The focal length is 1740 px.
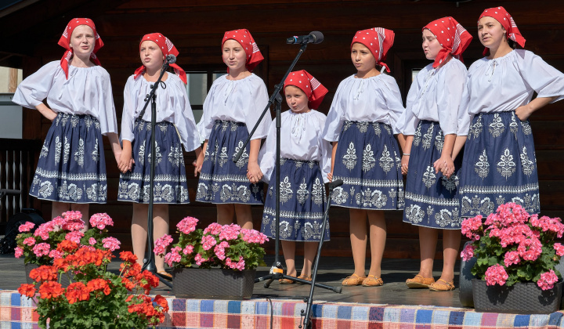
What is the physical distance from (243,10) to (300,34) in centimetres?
69

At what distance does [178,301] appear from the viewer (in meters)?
9.37

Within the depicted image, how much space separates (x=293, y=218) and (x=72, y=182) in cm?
149

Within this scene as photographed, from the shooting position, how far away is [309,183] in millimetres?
11578

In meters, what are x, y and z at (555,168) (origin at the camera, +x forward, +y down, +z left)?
(14.70, 0.04, -2.31)

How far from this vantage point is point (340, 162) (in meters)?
11.2

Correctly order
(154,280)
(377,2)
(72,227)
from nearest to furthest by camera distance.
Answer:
(154,280), (72,227), (377,2)

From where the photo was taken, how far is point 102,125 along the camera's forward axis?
38.2ft

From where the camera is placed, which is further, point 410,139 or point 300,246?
point 300,246

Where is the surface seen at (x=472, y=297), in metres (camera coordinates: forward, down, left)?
(8.70, 0.66, -0.95)

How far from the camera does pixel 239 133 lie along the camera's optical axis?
1167 centimetres

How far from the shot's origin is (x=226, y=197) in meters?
11.6

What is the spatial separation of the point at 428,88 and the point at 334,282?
1.59m

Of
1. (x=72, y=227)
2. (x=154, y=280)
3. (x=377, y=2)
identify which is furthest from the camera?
(x=377, y=2)

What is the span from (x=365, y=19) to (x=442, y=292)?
5574 mm

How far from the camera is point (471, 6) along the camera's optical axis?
14.8 metres

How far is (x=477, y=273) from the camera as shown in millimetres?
8484

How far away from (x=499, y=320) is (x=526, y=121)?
205 cm

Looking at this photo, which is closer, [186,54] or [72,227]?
[72,227]

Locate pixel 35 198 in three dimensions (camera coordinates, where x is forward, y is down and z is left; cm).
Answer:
(1747, 34, 247)

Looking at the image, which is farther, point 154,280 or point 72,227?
point 72,227

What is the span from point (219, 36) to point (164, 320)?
7.29 metres

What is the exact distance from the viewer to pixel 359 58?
439 inches
